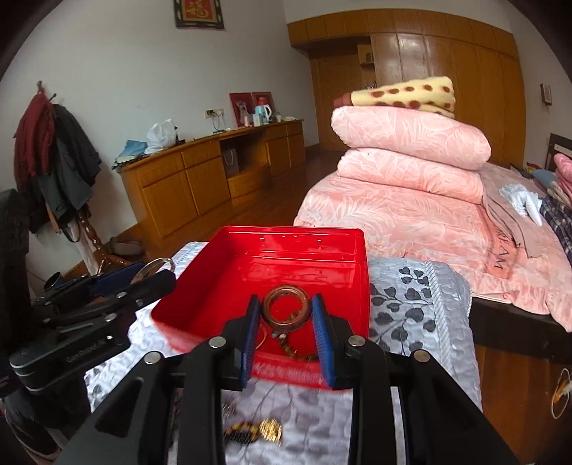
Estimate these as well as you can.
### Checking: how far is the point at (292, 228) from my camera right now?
Around 359 mm.

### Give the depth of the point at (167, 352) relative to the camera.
Somewhere near 247 mm.

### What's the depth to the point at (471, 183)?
It's about 576 mm away.

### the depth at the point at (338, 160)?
Depth: 3036 mm.

